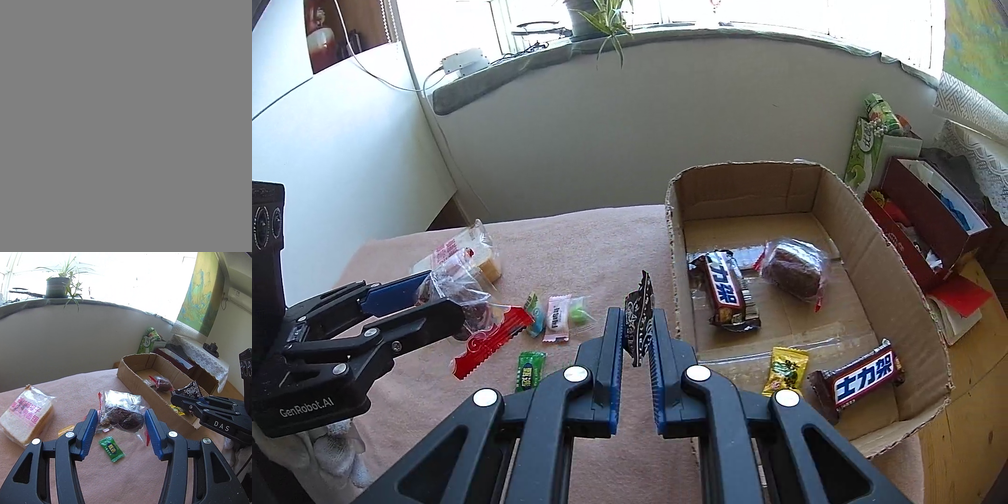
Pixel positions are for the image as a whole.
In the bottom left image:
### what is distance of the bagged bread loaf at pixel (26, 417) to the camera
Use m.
~0.135 meters

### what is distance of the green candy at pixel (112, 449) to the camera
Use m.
~0.175 meters

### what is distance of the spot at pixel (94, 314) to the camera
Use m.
~0.583 meters

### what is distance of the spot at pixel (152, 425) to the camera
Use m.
~0.090 meters

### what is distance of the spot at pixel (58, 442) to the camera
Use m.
~0.062 meters

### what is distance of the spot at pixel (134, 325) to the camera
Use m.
~0.806 meters

